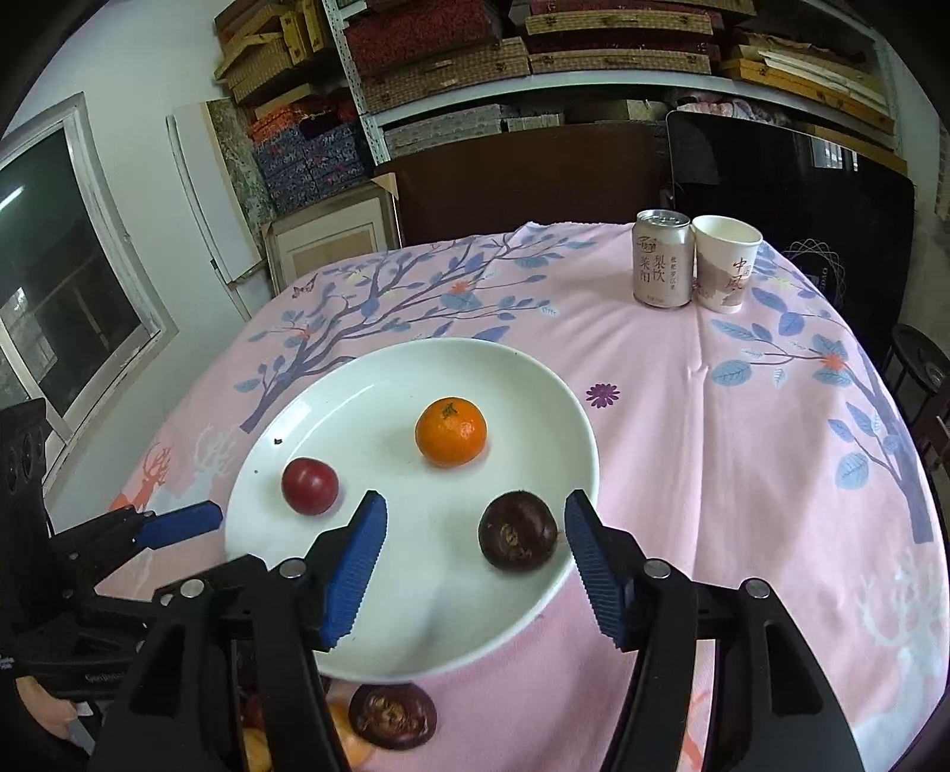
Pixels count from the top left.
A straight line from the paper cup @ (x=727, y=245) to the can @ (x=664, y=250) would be 6.3 cm long.
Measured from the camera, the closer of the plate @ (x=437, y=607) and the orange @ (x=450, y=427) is the plate.
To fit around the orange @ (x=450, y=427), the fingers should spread 4.6 cm.
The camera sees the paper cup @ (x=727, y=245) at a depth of 24.6 cm.
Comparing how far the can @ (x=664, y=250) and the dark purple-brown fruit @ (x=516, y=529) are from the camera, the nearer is the dark purple-brown fruit.
